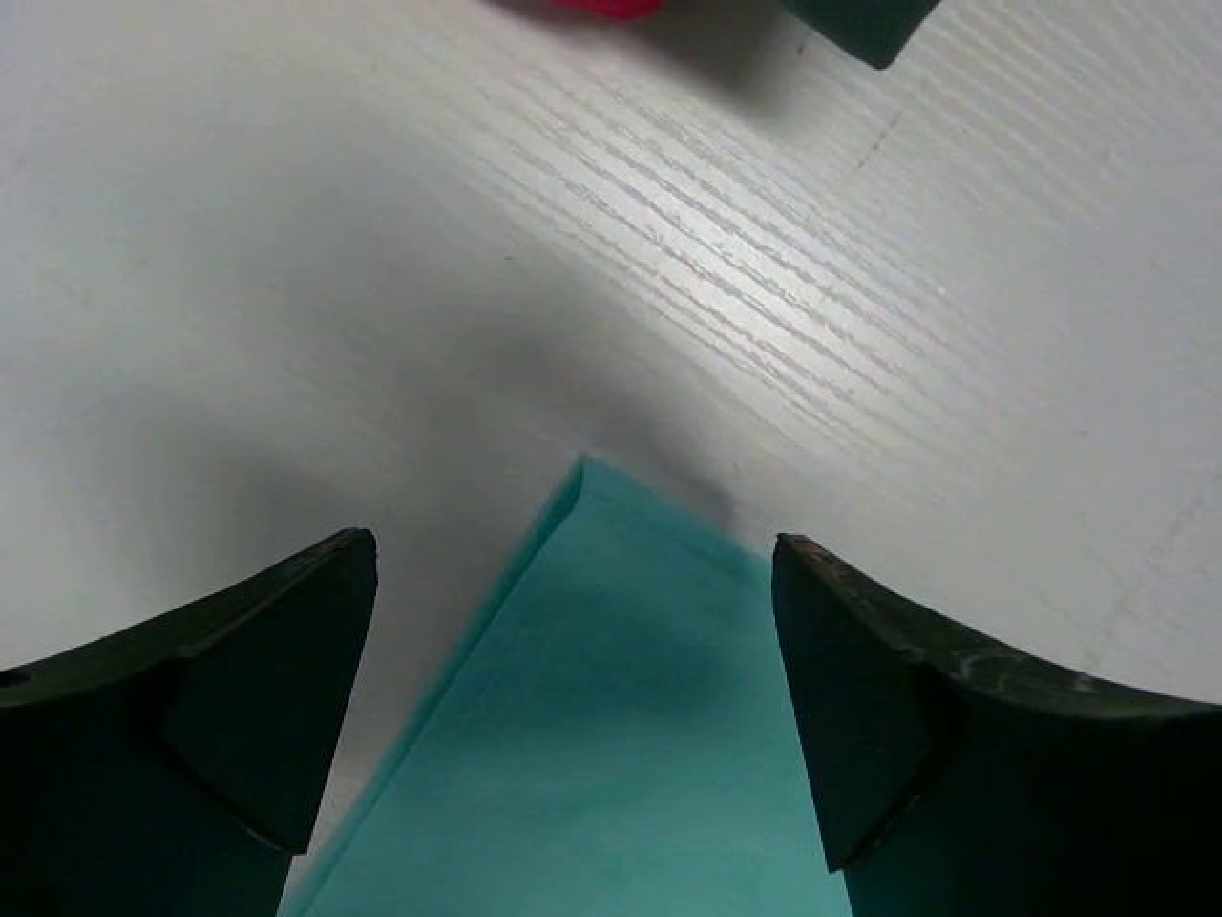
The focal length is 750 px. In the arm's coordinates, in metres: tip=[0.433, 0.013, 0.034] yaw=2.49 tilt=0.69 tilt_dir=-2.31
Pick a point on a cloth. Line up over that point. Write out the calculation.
Cloth: at (600, 763)
Where the gripper would land: (567, 521)
Error right in the image ≈ 0.008 m
Error up in the image ≈ -0.063 m
Image right, in the arm's axes = (cos(yaw), sin(yaw)) = (cos(2.49), sin(2.49)) = (-0.795, 0.606)
Image up, in the arm's axes = (-sin(yaw), cos(yaw)) = (-0.606, -0.795)
Move = error right · image right + error up · image up = 0.008 · (-0.795, 0.606) + (-0.063) · (-0.606, -0.795) = (0.032, 0.055) m
Goal = tip + move = (0.433, 0.013) + (0.032, 0.055) = (0.465, 0.068) m
Distance to move = √(0.032² + 0.055²) = 0.064 m
Lined up already (within 0.02 m)? 0.064 ≥ 0.02, so no
